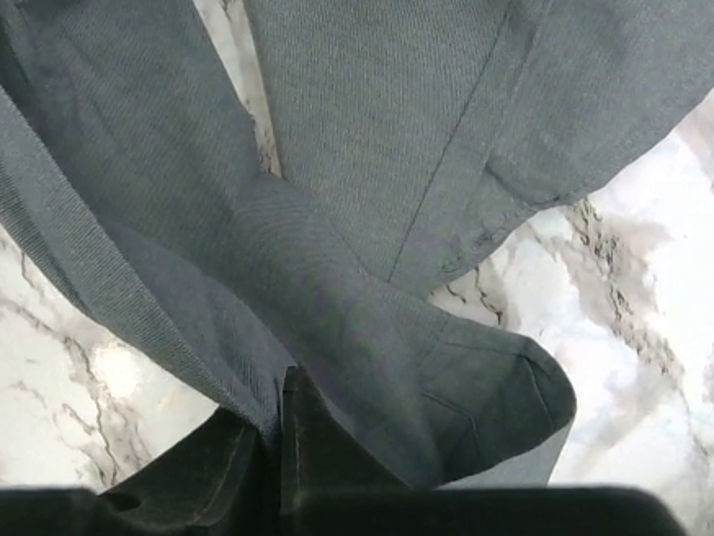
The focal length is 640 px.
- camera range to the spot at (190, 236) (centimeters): 21.2
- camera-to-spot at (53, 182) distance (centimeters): 12.8
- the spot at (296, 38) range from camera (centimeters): 20.5
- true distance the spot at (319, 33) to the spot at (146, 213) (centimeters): 8.0
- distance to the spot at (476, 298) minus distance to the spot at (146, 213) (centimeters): 3.6
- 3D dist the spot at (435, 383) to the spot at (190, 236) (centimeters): 10.4
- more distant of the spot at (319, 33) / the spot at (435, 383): spot at (435, 383)
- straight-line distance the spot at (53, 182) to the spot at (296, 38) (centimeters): 10.4
